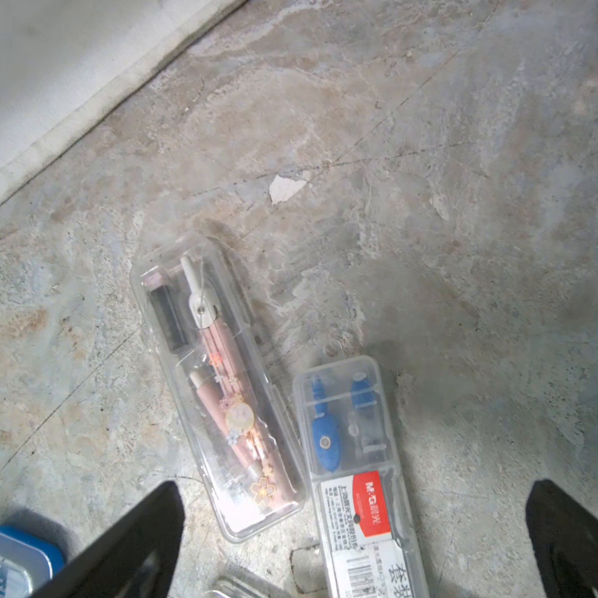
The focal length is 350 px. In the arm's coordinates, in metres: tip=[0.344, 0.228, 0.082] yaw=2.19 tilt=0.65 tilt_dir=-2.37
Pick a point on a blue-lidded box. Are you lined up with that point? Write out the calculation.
Blue-lidded box: at (2, 563)
Where the gripper would land if it went straight down: (366, 450)
Offset right in the image ≈ -0.176 m
Offset up in the image ≈ -0.054 m
Image right, in the arm's axes = (cos(yaw), sin(yaw)) = (cos(2.19), sin(2.19)) = (-0.580, 0.814)
Image up, in the arm's axes = (-sin(yaw), cos(yaw)) = (-0.814, -0.580)
Move = offset right · image right + offset up · image up = -0.176 · (-0.580, 0.814) + (-0.054) · (-0.814, -0.580) = (0.146, -0.112) m
Goal = tip + move = (0.344, 0.228) + (0.146, -0.112) = (0.490, 0.116) m
Distance to move = √(0.146² + (-0.112)²) = 0.184 m
Lined up (within 0.02 m)? 0.184 ≥ 0.02, so no
